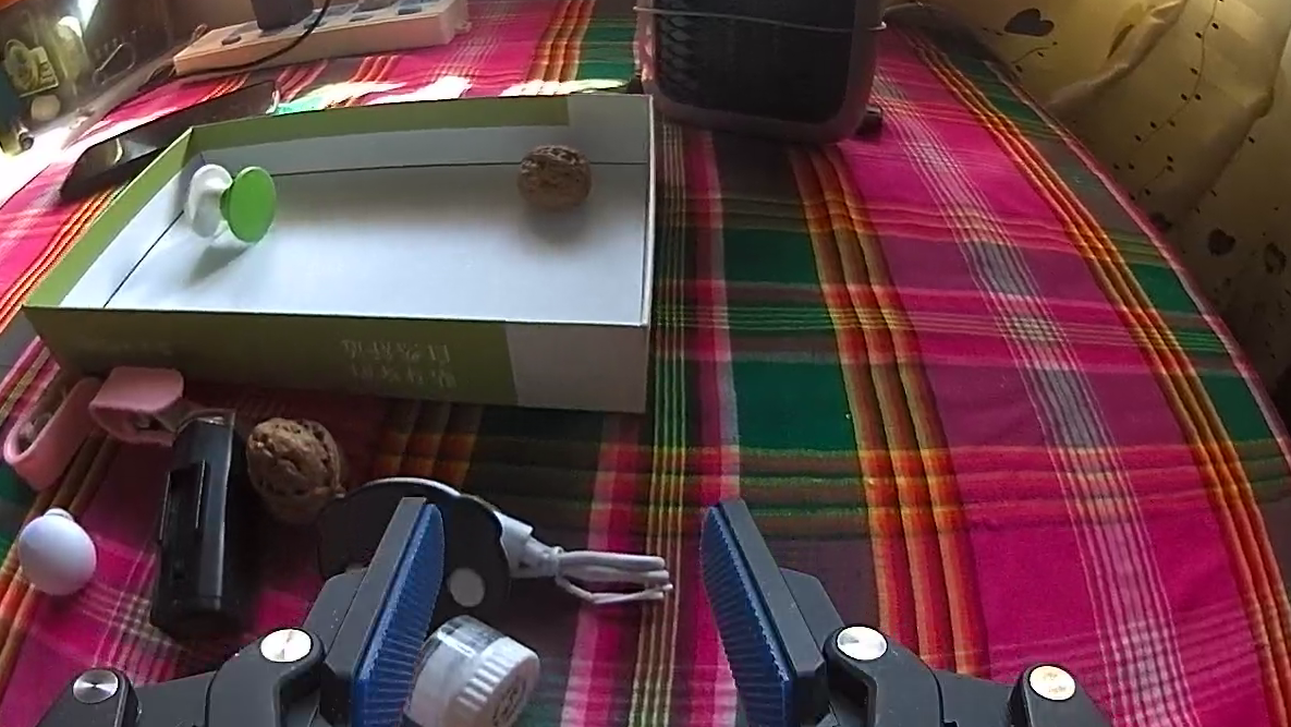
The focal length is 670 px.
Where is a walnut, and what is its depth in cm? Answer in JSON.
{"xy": [556, 178], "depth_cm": 25.8}
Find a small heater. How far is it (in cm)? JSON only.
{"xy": [763, 9], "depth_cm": 26.3}
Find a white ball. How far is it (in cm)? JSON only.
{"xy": [57, 550], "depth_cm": 14.5}
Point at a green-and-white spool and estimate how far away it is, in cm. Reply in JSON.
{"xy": [234, 202], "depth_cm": 25.5}
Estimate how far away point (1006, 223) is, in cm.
26.0
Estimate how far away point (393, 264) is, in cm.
25.4
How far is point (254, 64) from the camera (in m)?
0.47
